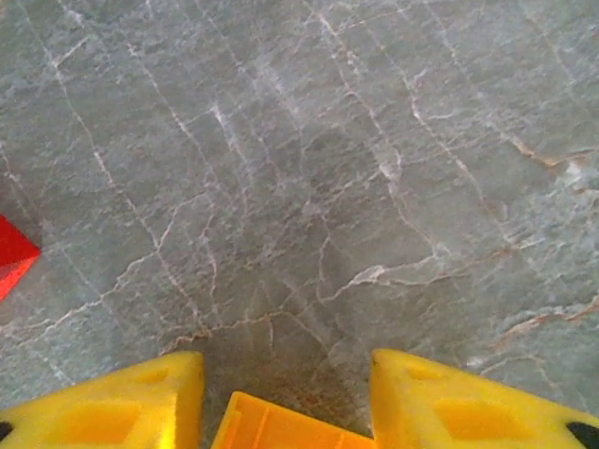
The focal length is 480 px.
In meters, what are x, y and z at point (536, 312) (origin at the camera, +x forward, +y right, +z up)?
(0.096, 0.046, -0.017)

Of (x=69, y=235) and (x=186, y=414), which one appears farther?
(x=69, y=235)

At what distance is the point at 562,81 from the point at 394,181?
37 millimetres

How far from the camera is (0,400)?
0.10 meters

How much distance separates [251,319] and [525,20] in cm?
8.0

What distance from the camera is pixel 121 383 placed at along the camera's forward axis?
2.99 inches

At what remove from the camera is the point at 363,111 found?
93 millimetres

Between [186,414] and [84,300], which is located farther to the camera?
[84,300]

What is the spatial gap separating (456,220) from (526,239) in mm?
14

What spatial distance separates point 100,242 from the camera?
100 mm

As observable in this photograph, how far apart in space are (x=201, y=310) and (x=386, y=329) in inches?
1.50

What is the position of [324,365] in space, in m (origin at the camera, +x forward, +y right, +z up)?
(0.100, 0.005, -0.029)

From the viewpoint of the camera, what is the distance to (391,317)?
98 mm

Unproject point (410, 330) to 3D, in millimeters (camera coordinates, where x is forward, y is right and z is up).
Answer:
(98, 22, -21)

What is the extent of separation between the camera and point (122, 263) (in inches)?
3.93

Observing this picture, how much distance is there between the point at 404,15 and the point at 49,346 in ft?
0.33

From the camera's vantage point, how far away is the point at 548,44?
0.295 ft

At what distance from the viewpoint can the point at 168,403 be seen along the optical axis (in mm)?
71

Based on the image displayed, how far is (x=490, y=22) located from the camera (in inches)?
3.54
